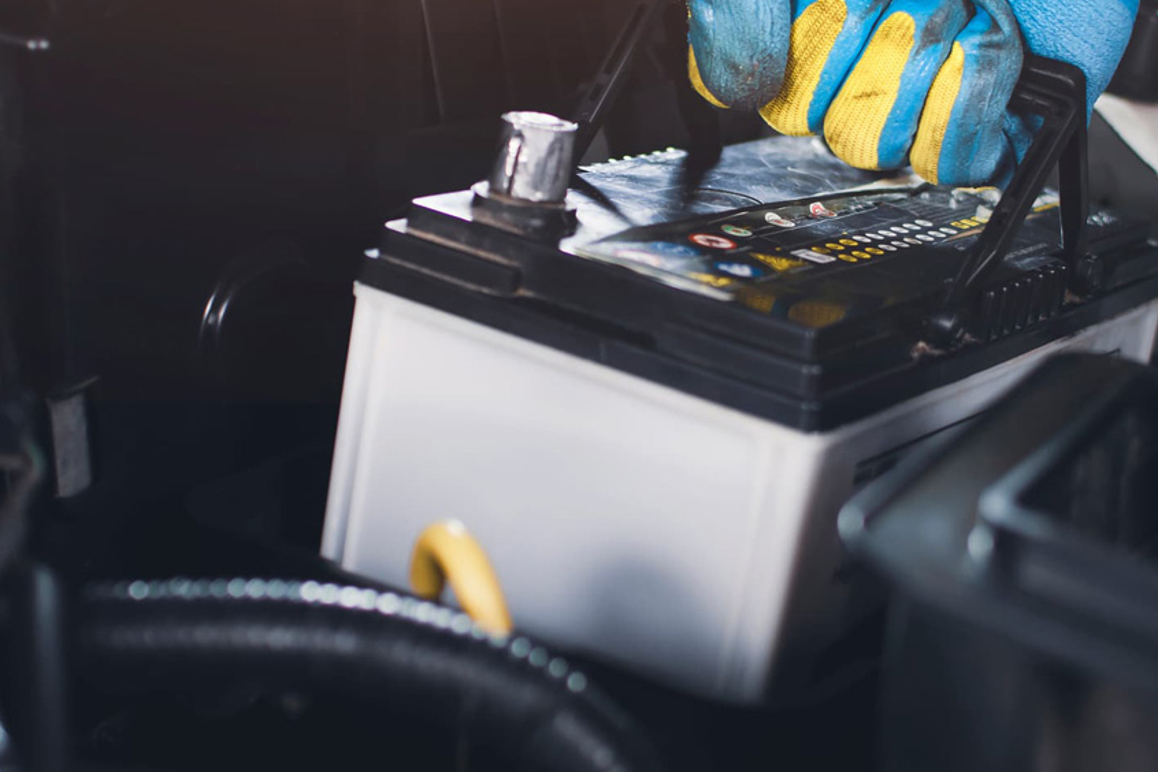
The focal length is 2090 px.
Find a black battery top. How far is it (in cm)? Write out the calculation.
Location: (763, 275)
Endpoints: (368, 262), (1157, 288)
Size in the image = √((1157 − 368)² + (288 − 262)²) = 789 px
Real size ≈ 19.7 cm
Depth = focal length × real size ÷ size in the image = 2090 × 19.7 ÷ 789 = 52.2 cm
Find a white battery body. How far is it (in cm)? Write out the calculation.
Location: (626, 494)
Endpoints: (336, 456), (1144, 357)
Size in the image = √((1144 − 336)² + (456 − 357)²) = 814 px
Real size ≈ 19.7 cm
Depth = focal length × real size ÷ size in the image = 2090 × 19.7 ÷ 814 = 50.6 cm
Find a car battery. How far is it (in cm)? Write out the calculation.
Location: (697, 388)
Endpoints: (330, 486), (1157, 263)
Size in the image = √((1157 − 330)² + (486 − 263)²) = 857 px
Real size ≈ 21.0 cm
Depth = focal length × real size ÷ size in the image = 2090 × 21.0 ÷ 857 = 51.2 cm
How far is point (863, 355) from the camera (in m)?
0.494
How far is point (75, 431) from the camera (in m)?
0.529
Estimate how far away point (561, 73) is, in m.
0.699
